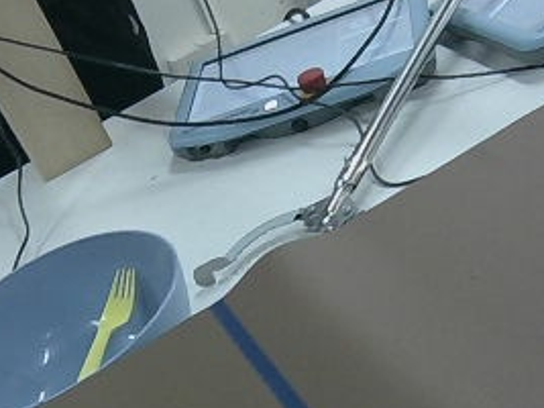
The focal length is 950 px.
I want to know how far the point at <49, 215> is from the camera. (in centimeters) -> The point at <49, 215> sits 104.7 cm from the camera.
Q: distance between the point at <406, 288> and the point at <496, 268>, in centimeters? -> distance from the point at <406, 288> to the point at <496, 268> is roughly 5.0 cm
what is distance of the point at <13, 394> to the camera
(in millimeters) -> The distance from the camera to the point at <13, 394> is 695 mm.
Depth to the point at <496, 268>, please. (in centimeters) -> From the viewpoint of this photo, the point at <496, 268> is 50.7 cm away.
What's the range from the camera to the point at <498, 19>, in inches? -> The point at <498, 19> has a depth from the camera of 37.4 in.
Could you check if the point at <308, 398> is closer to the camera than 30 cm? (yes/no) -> No.
